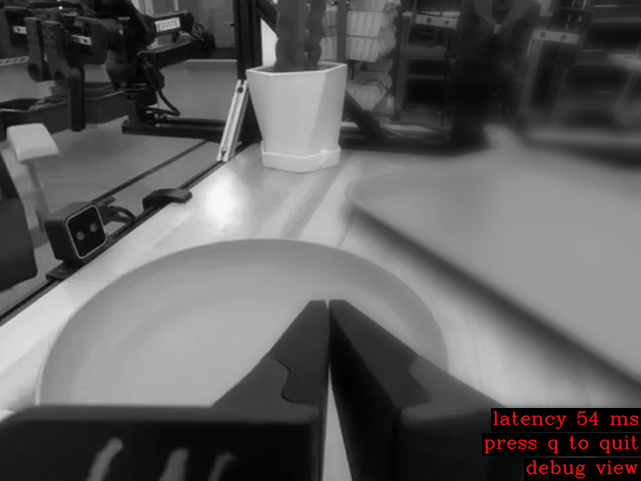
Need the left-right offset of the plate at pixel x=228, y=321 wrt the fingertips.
5.4cm left

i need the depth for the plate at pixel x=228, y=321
about 33.6cm

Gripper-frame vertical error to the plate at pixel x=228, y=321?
11.9cm down

